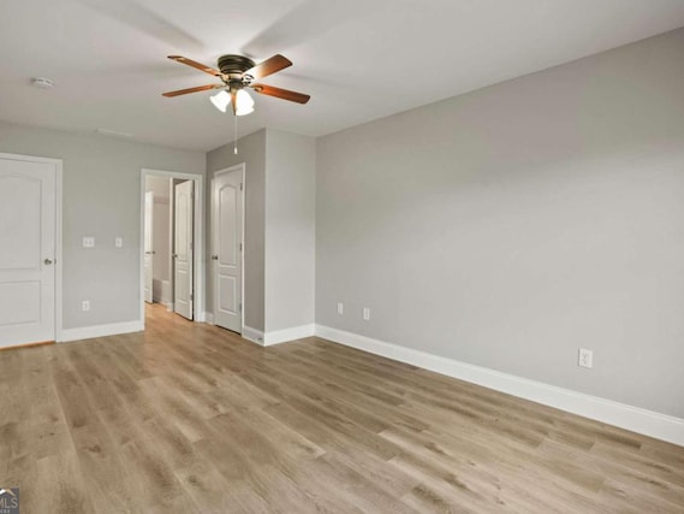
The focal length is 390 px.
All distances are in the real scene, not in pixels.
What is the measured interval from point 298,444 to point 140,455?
92 centimetres

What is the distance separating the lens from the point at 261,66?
2489 mm

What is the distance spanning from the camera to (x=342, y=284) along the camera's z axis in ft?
15.5

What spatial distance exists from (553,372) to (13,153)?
5783mm

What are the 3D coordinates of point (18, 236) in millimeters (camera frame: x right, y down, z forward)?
(-3669, -232, 4328)

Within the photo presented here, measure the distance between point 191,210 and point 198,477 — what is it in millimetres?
4471

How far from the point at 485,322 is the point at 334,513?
6.97ft

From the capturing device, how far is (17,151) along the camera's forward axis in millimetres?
4305

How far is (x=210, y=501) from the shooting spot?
1.87m

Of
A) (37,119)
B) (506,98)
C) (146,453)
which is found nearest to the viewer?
(146,453)

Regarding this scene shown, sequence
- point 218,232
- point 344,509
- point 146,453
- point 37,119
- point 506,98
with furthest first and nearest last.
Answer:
1. point 218,232
2. point 37,119
3. point 506,98
4. point 146,453
5. point 344,509

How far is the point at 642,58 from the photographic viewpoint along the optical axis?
263cm

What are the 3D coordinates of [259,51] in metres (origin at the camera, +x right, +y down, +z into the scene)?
(-0.57, -1.41, 2.68)

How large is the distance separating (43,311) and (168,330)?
4.68 ft

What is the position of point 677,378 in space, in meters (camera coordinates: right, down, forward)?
(2.08, 0.76, 2.54)

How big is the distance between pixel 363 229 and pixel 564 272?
2077 mm

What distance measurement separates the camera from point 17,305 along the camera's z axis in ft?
14.3

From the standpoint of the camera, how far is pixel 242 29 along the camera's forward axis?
2.40m

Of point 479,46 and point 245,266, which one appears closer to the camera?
point 479,46

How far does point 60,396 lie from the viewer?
3036 millimetres

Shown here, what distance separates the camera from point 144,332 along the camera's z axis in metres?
5.12

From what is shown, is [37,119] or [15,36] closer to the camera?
[15,36]

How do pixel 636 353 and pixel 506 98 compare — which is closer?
pixel 636 353
